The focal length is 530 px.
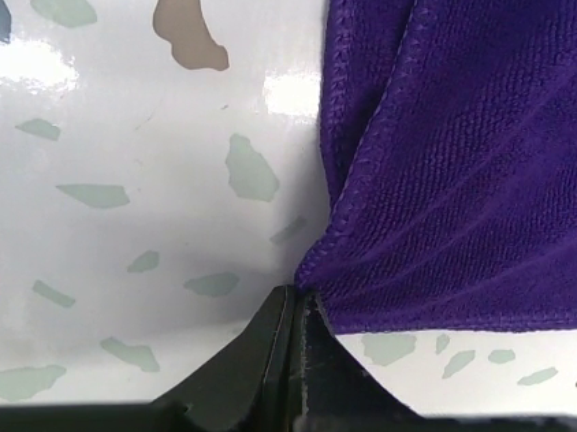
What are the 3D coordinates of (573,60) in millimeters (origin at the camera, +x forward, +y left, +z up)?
(123, -69, 38)

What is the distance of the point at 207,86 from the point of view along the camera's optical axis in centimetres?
11.9

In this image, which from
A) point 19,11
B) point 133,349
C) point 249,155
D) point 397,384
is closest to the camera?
point 19,11

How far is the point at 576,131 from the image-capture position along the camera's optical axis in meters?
0.139

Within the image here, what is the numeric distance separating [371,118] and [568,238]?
7.4 centimetres

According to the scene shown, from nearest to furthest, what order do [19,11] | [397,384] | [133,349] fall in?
1. [19,11]
2. [133,349]
3. [397,384]

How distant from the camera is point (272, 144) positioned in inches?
5.07

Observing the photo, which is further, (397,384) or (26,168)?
(397,384)

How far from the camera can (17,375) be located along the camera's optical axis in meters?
0.146

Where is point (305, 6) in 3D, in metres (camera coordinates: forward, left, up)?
(0.115, -0.004, 0.046)

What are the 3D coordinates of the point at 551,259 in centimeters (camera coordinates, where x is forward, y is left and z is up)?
(15.7, -8.0, -1.3)

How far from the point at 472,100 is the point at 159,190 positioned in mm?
78

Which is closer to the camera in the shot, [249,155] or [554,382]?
[249,155]

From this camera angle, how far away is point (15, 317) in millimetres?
138

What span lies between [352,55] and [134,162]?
5.5 centimetres

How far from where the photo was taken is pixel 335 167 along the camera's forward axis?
13.1cm

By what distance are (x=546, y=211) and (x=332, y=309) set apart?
0.220ft

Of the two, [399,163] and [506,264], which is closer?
[399,163]

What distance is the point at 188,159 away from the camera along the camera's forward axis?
0.416 ft

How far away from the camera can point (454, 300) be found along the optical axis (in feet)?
0.510

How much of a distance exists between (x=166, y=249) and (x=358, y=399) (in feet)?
0.249

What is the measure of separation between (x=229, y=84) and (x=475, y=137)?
0.060 m

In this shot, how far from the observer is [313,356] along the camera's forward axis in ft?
0.312
